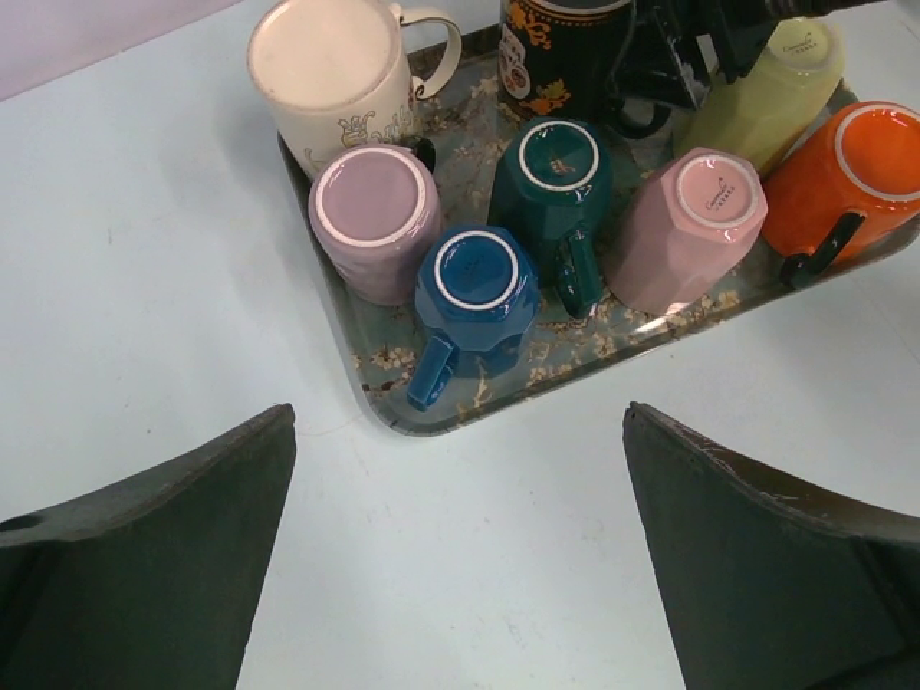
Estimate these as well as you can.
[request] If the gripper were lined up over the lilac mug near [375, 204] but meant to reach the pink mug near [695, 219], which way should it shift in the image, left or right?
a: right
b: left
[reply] a
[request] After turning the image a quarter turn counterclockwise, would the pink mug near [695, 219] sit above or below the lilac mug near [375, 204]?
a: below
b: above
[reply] b
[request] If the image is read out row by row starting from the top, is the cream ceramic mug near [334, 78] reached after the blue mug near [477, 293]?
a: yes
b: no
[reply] b
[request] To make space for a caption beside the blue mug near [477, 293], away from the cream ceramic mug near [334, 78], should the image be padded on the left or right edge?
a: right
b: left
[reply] a
